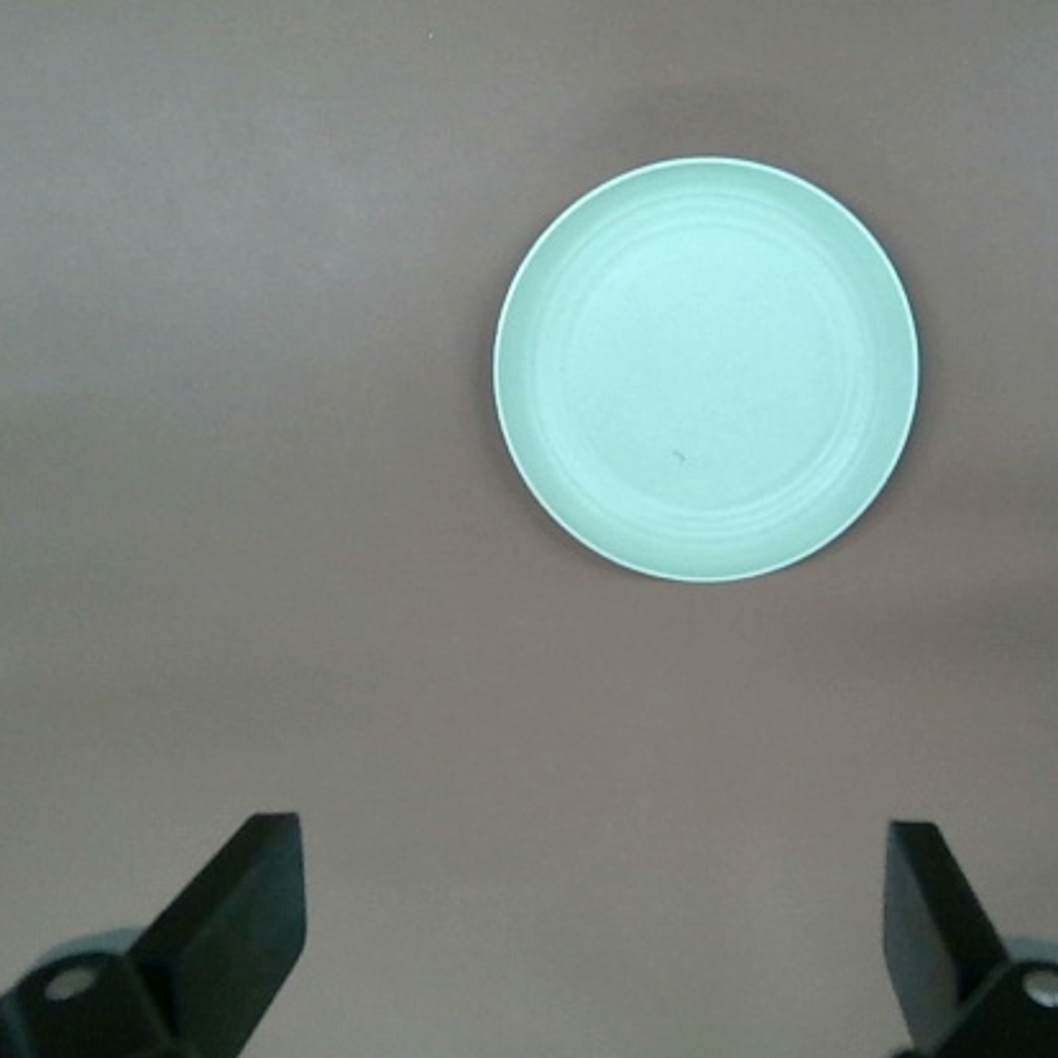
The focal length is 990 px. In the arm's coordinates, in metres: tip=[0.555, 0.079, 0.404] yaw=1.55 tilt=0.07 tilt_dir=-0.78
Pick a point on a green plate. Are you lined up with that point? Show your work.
Green plate: pixel (704, 361)
Where the gripper would land: (677, 467)
Gap right in the picture ≈ 0.016 m
Gap up in the picture ≈ 0.058 m
Picture right, in the arm's axes = (cos(yaw), sin(yaw)) = (cos(1.55), sin(1.55)) = (0.021, 1.000)
Picture up, in the arm's axes = (-sin(yaw), cos(yaw)) = (-1.000, 0.021)
Move = gap right · picture right + gap up · picture up = 0.016 · (0.021, 1.000) + 0.058 · (-1.000, 0.021) = (-0.058, 0.017) m
Target = tip + move = (0.555, 0.079) + (-0.058, 0.017) = (0.497, 0.096) m
Distance to move = √((-0.058)² + 0.017²) = 0.060 m
Lined up (within 0.02 m)? 0.060 ≥ 0.02, so no
